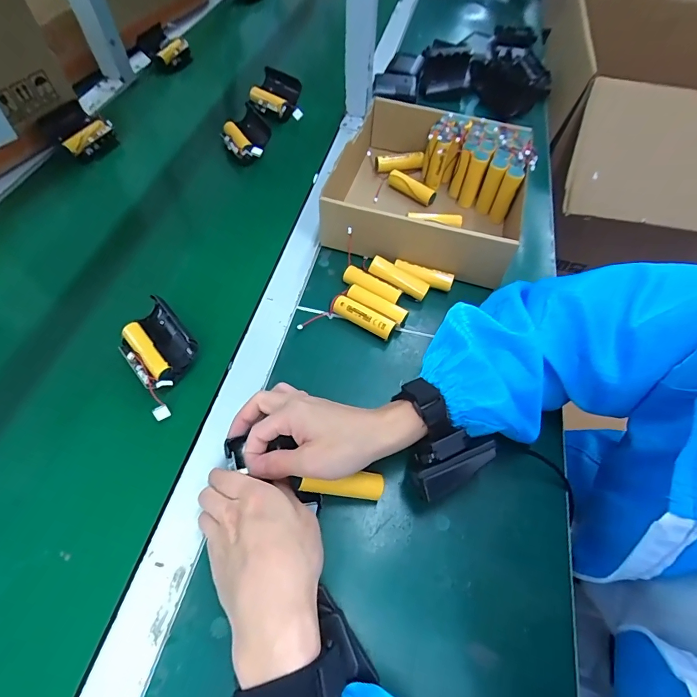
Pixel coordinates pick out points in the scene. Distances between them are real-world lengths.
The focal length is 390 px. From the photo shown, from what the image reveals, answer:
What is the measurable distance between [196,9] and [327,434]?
1.127 m

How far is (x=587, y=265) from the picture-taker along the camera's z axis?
81.8 centimetres

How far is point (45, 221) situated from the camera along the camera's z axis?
2.133ft

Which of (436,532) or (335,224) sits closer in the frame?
(436,532)

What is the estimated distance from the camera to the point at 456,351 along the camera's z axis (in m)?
0.330

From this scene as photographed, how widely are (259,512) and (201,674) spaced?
12.9 centimetres

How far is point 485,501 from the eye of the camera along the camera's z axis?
34.9cm

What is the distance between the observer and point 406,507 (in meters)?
0.343

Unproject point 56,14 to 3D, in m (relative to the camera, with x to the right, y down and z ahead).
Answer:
(-0.471, -0.539, 0.629)

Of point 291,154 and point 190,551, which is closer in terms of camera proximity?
point 190,551

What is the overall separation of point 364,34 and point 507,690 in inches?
31.31

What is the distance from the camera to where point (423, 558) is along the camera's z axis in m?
0.327

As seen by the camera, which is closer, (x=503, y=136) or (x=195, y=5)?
(x=503, y=136)

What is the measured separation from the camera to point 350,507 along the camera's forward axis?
1.118 feet

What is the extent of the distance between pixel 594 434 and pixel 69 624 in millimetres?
892

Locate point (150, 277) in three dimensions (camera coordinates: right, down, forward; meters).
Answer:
(-0.464, -0.166, 0.912)

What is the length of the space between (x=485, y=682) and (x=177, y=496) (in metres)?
0.277

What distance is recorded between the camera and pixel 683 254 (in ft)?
2.376

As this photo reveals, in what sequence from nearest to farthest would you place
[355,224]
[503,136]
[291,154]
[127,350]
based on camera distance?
[127,350], [355,224], [503,136], [291,154]

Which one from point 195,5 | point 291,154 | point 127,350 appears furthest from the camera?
point 195,5

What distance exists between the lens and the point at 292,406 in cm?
30.7

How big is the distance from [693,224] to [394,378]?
0.485 meters

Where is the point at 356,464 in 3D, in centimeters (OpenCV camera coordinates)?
(0.6, 8.8, 29.5)
